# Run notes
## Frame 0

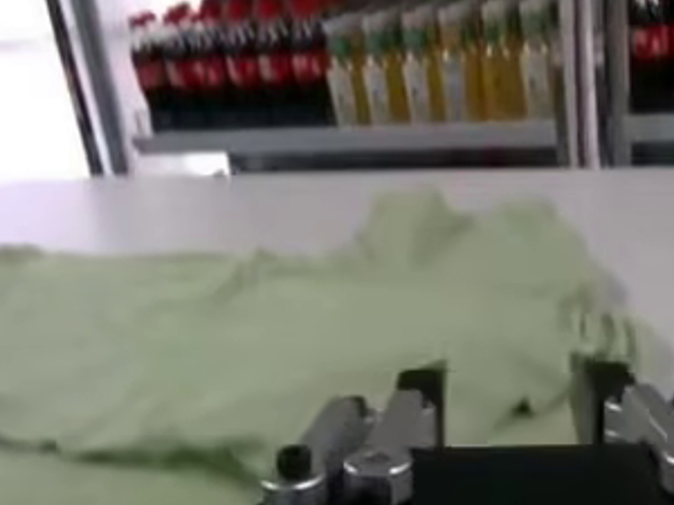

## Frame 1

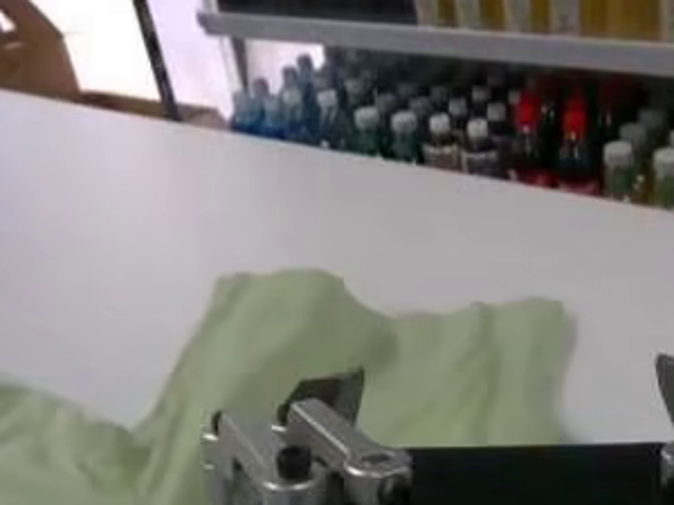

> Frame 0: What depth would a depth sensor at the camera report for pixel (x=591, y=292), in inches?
Estimated at 17.9 in.
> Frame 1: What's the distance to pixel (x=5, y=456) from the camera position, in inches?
The depth is 12.6 in.
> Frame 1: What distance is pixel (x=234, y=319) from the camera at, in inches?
Pixel (x=234, y=319) sits about 12.8 in away.
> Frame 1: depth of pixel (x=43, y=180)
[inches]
22.3 in from the camera.
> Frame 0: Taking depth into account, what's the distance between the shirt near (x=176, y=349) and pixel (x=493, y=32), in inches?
Roughly 36.4 in.
